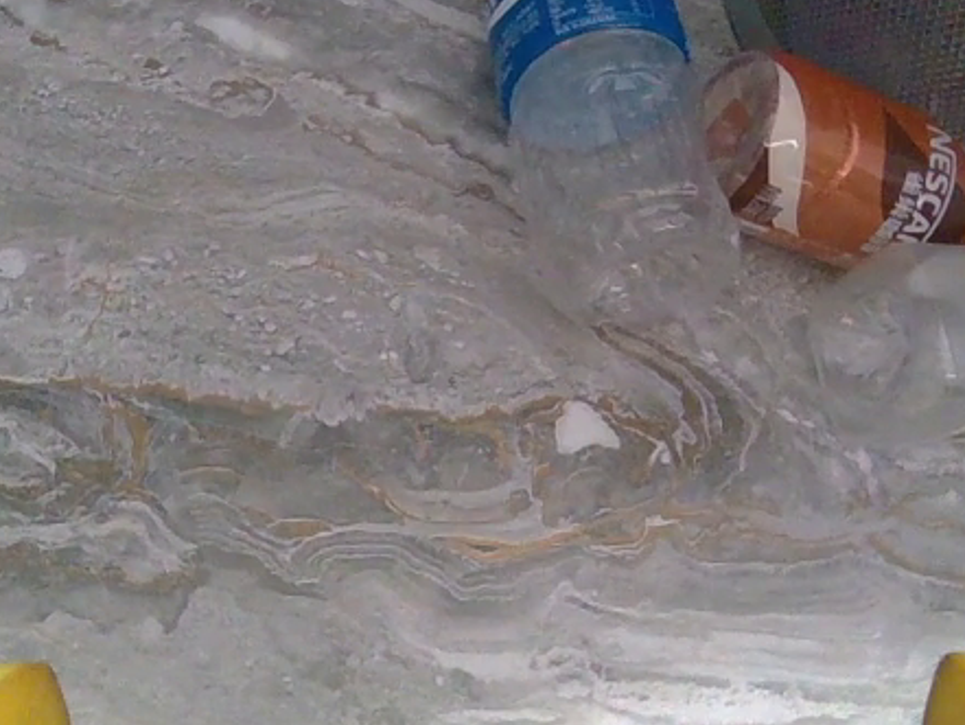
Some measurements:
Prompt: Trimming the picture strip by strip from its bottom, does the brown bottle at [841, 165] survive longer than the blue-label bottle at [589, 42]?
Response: no

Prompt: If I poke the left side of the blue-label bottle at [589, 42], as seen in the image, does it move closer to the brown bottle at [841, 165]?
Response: yes

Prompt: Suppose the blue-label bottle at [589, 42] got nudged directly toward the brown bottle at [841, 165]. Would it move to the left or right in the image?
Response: right

